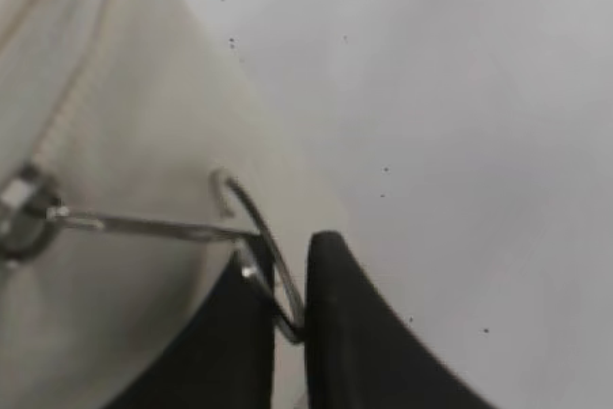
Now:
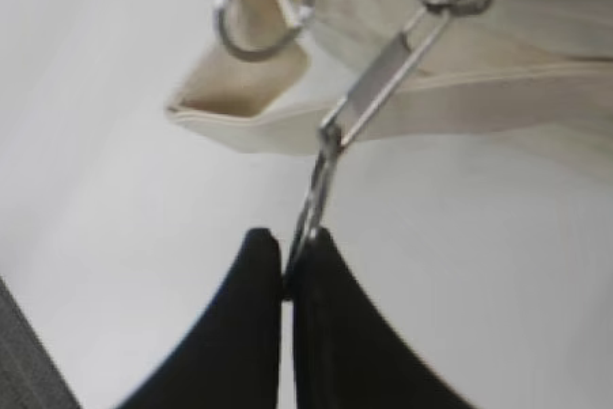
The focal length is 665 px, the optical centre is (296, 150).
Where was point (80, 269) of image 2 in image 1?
out of view
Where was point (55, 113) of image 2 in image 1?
out of view
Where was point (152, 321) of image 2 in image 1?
out of view
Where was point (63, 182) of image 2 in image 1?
out of view
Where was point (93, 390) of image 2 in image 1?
out of view
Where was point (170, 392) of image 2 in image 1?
on the gripper
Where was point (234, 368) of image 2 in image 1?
on the gripper
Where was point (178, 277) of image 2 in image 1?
out of view
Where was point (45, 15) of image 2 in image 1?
out of view
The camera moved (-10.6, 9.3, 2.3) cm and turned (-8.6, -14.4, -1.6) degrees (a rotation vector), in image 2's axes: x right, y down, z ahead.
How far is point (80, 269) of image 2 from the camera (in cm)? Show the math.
In image 1: out of view, so can't triangulate
Depth by eye ≈ 21.4 cm
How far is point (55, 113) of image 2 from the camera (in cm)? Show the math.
In image 1: out of view, so can't triangulate
Depth by eye ≈ 23.4 cm
